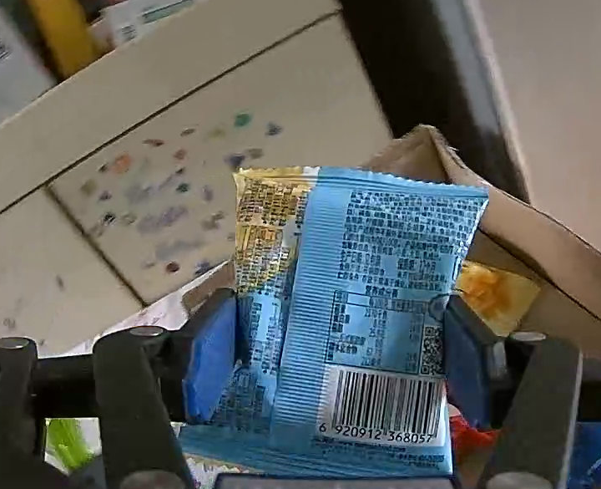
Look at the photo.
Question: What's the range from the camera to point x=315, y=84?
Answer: Approx. 19.2 inches

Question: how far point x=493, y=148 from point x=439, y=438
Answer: Approx. 16.9 inches

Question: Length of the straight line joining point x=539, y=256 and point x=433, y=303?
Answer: Approx. 9.6 inches

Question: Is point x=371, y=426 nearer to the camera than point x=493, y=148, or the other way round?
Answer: Point x=371, y=426

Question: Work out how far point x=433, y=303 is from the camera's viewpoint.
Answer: Approx. 5.3 inches

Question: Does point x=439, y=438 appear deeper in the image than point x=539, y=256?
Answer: Nope

